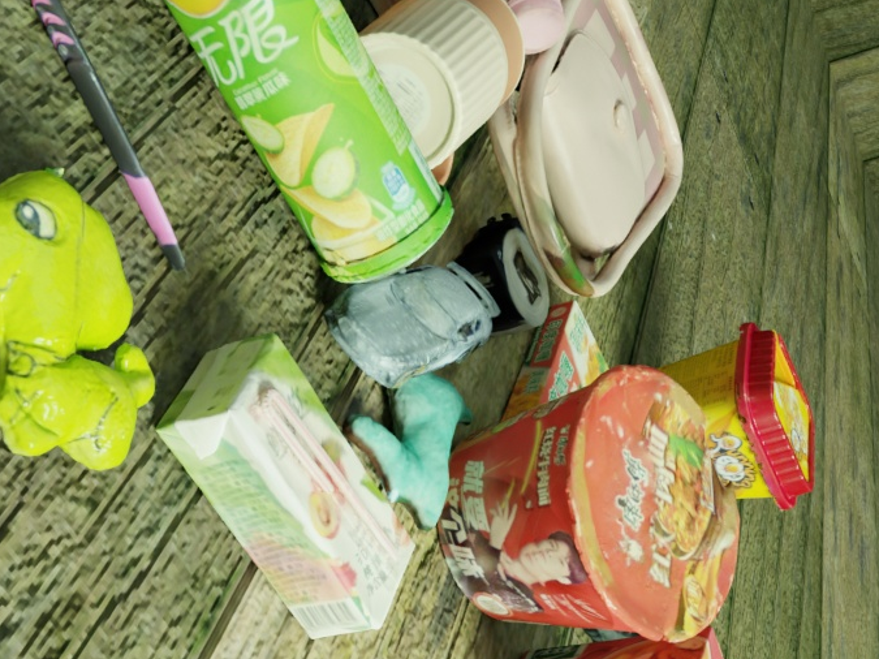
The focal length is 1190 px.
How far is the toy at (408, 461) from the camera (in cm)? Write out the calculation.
Edge pixels: (354, 416), (430, 529)
True span: about 6.9 cm
Span in the image = sqrt((430 - 354)^2 + (529 - 416)^2) = 136 px
Depth = focal length * true span / span in the image = 1190 * 6.9 / 136 = 60.4 cm
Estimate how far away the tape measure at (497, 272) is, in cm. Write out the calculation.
Edge pixels: (485, 223), (538, 326)
True span: about 7.2 cm
Span in the image = sqrt((538 - 485)^2 + (326 - 223)^2) = 116 px
Depth = focal length * true span / span in the image = 1190 * 7.2 / 116 = 73.9 cm
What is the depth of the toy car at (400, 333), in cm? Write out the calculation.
Edge pixels: (342, 350), (486, 288)
True span: about 8.0 cm
Span in the image = sqrt((486 - 342)^2 + (350 - 288)^2) = 157 px
Depth = focal length * true span / span in the image = 1190 * 8.0 / 157 = 60.6 cm
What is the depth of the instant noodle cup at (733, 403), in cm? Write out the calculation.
Edge pixels: (711, 348), (794, 505)
True span: about 13.4 cm
Span in the image = sqrt((794 - 711)^2 + (505 - 348)^2) = 178 px
Depth = focal length * true span / span in the image = 1190 * 13.4 / 178 = 89.6 cm
